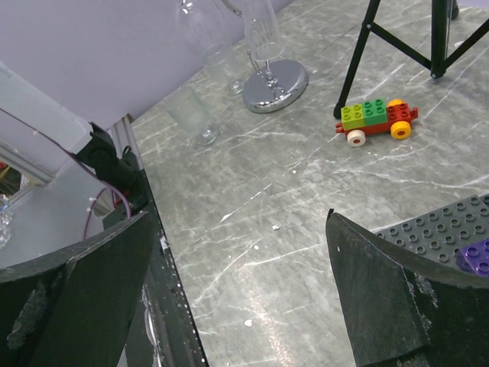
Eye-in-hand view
Right now, the colourful toy brick car seen at (369, 118) is 0.37 m from the gripper tips.
Aligning the TCP with the baseplate seen at (435, 235) requires a shift to the right.
For the fingertips to be even with the baseplate seen at (435, 235), the arm must advance 0.09 m.
